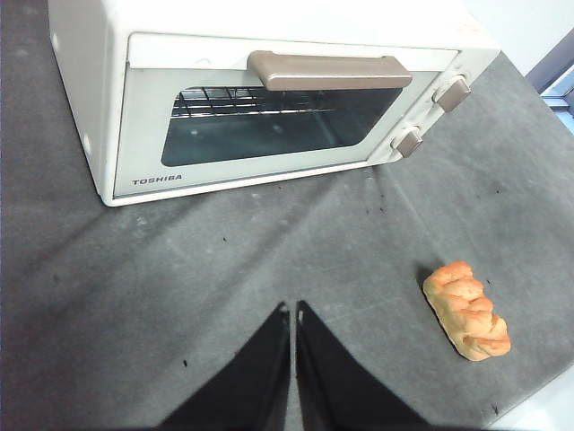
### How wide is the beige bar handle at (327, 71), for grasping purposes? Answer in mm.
24

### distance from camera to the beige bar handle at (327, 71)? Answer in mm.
277

